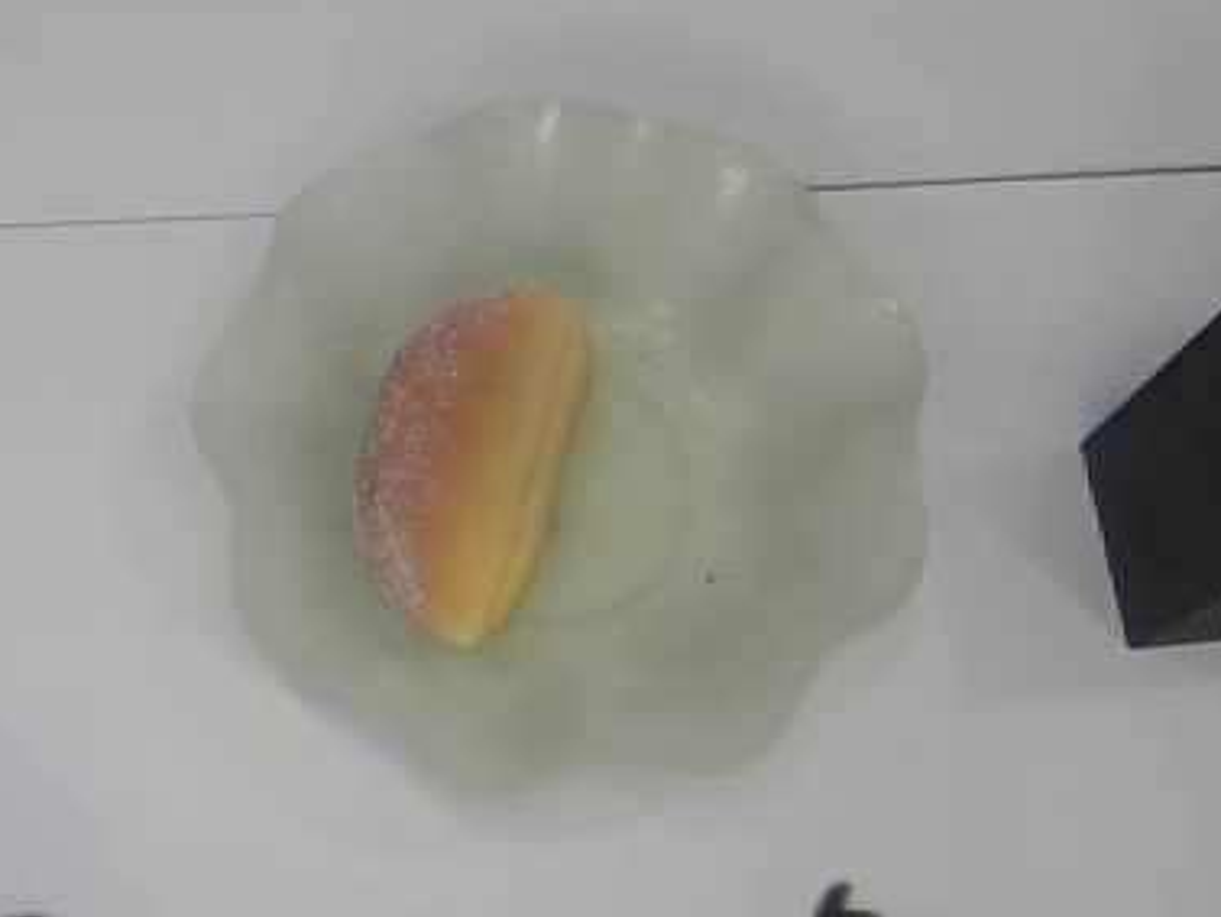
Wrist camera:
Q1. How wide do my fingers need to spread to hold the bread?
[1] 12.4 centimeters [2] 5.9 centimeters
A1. 2

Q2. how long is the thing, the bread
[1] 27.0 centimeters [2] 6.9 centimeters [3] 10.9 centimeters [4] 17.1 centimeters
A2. 3

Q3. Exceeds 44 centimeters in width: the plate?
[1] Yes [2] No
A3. 2

